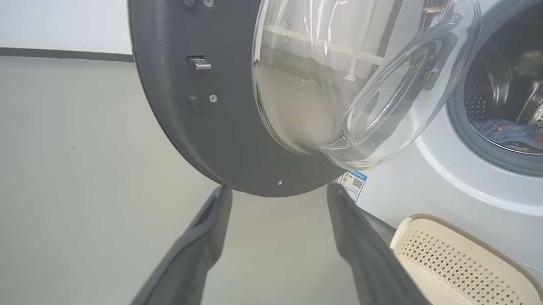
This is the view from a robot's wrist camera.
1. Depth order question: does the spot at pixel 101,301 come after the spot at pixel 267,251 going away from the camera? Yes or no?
no
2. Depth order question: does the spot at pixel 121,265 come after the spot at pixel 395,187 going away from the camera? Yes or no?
no
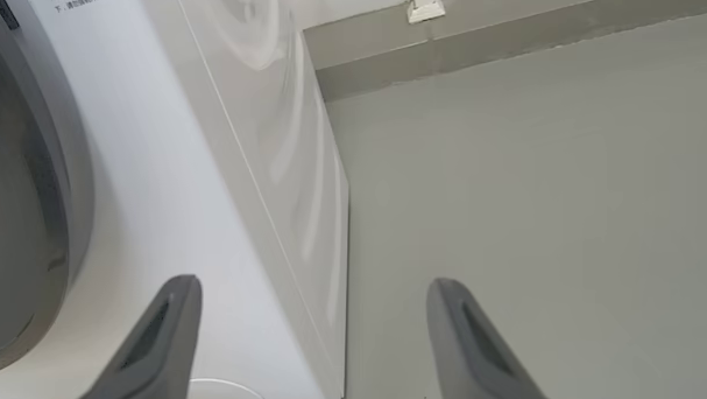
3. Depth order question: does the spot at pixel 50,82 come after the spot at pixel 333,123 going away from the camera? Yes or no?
no
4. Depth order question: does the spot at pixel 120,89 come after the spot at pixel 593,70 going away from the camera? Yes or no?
no
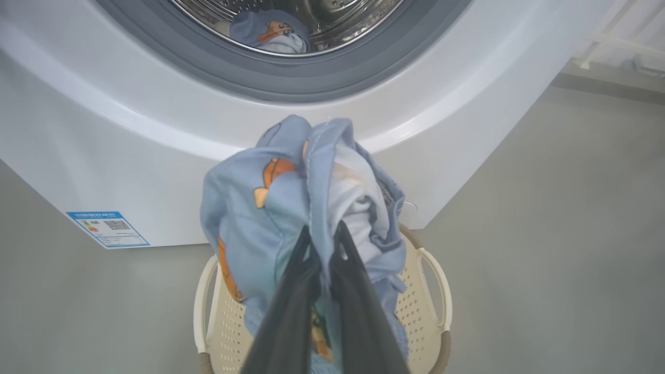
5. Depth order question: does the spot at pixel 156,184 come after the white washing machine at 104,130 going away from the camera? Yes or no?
yes
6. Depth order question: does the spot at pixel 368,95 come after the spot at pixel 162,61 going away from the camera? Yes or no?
yes
